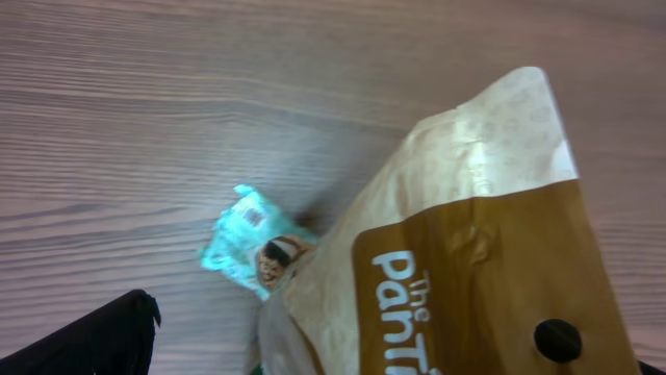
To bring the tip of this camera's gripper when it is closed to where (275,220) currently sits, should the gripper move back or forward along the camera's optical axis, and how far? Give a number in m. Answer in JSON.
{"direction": "forward", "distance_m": 0.216}

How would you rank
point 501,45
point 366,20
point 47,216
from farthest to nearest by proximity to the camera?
point 501,45
point 366,20
point 47,216

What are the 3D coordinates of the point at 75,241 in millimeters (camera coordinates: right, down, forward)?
(-216, 47, 283)

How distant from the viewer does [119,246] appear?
28.9 centimetres

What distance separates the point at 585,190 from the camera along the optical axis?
378mm

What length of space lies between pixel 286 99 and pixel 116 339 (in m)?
0.28

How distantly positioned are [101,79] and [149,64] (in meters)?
0.04

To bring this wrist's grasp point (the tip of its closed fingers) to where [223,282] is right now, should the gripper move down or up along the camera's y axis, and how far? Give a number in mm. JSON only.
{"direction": "down", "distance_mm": 52}

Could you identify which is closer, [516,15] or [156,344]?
[156,344]

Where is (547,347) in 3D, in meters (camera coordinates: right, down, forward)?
(0.046, 0.034, 0.071)

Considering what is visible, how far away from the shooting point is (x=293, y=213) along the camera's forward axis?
31.8 cm

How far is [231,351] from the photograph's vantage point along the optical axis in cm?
29.8

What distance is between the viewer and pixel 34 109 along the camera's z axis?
11.25 inches

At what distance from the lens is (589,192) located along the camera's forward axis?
1.244ft

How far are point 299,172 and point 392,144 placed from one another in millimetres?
99

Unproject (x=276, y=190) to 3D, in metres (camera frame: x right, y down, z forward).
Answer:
(-0.050, 0.004, 0.317)

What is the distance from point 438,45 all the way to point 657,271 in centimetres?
36.2

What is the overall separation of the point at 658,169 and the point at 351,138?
0.38 metres

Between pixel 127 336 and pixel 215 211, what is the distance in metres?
0.23

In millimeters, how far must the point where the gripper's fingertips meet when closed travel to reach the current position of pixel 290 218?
225

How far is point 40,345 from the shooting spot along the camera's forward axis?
0.207 ft

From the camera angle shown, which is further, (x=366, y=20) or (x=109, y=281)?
(x=366, y=20)

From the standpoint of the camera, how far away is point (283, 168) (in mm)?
320

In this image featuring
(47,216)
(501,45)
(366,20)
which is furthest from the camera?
(501,45)

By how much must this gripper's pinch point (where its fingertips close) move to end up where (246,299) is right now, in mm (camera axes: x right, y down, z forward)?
(-76, 68, 209)

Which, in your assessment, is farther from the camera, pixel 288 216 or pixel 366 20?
pixel 366 20

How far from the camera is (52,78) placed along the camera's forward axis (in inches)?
11.41
